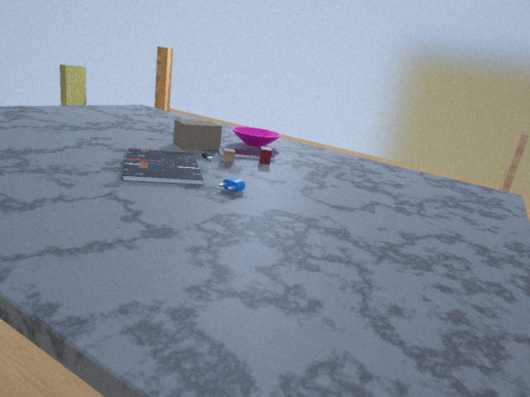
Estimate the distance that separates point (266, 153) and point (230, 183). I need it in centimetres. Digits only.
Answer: 25
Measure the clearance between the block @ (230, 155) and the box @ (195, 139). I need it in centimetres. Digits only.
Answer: 9
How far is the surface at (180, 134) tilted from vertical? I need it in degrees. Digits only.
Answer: 0
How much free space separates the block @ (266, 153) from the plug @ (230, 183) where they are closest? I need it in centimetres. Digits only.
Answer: 22
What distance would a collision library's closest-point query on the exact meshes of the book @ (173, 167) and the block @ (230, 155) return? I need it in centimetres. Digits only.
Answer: 7
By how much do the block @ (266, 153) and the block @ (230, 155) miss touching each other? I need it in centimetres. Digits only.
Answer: 7
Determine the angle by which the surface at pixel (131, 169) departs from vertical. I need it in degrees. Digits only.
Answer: 90
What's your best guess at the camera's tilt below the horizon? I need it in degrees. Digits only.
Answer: 19
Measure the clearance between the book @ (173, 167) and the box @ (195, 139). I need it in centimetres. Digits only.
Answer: 7
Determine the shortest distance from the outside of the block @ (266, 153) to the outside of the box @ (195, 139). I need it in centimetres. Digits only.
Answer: 12
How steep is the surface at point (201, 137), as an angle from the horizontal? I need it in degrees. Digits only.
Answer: 90
